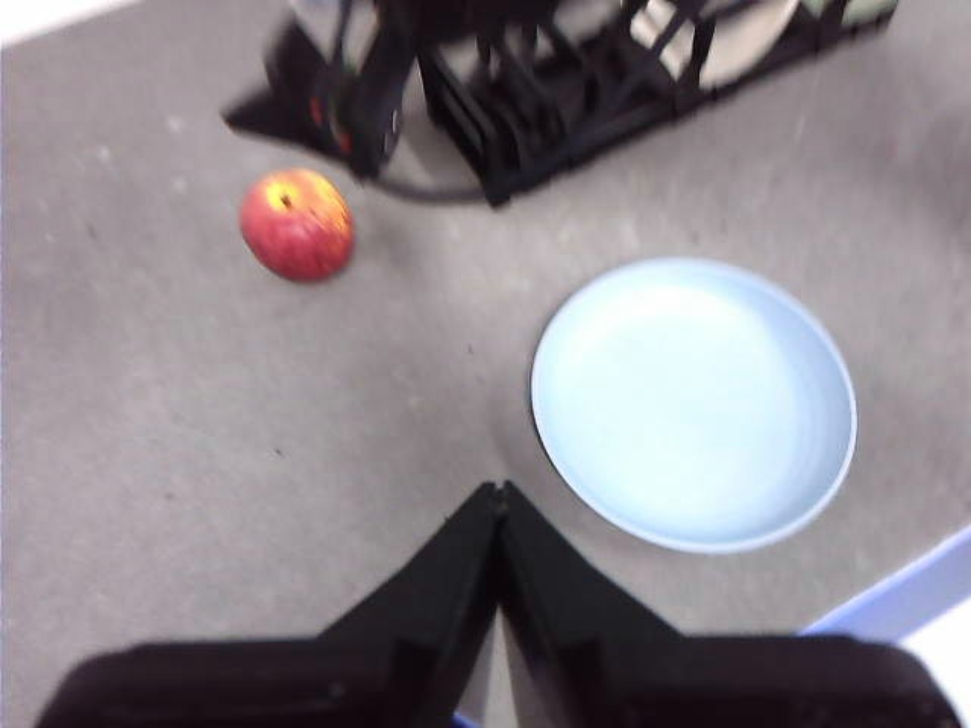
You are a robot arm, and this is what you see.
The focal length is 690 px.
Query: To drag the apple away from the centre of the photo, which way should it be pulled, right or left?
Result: left
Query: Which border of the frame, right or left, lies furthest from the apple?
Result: right
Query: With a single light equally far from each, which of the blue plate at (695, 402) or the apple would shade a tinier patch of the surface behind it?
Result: the apple
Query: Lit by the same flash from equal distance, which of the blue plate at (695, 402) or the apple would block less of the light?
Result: the apple
